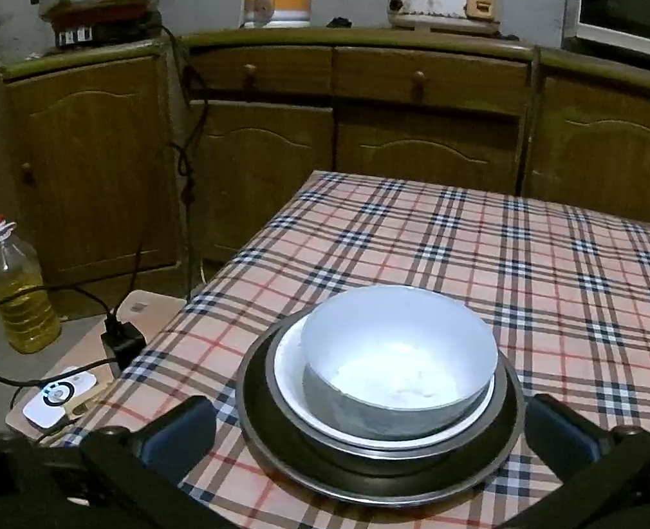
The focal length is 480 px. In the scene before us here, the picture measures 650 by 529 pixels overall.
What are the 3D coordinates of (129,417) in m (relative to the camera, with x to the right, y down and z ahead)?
(-0.148, 0.111, 0.324)

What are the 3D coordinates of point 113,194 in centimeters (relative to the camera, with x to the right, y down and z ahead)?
(-51.9, -17.3, 108.7)

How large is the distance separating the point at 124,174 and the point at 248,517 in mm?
993

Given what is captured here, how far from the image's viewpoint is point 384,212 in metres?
0.673

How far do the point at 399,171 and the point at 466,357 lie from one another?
0.690 metres

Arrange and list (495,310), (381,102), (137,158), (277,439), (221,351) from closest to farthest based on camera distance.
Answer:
(277,439) < (221,351) < (495,310) < (381,102) < (137,158)

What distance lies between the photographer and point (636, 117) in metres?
0.713

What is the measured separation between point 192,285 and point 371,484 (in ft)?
3.595

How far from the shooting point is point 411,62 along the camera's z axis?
32.34 inches

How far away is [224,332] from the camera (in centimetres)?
41.9

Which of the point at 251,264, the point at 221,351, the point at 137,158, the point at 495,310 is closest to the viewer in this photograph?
the point at 221,351

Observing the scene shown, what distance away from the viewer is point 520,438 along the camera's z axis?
324mm

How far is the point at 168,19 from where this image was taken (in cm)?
149.4

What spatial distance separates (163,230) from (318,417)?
1013 mm

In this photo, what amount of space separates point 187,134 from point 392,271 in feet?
2.510

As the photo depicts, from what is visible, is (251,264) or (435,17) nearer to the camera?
(251,264)

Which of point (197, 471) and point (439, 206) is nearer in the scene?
point (197, 471)

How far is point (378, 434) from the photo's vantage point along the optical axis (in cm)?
26.5

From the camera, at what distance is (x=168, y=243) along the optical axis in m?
1.211

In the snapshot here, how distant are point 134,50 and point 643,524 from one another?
3.780 feet

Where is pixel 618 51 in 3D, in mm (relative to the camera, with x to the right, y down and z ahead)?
(578, -444, 770)

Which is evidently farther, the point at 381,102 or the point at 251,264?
the point at 381,102

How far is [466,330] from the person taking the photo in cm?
32.7
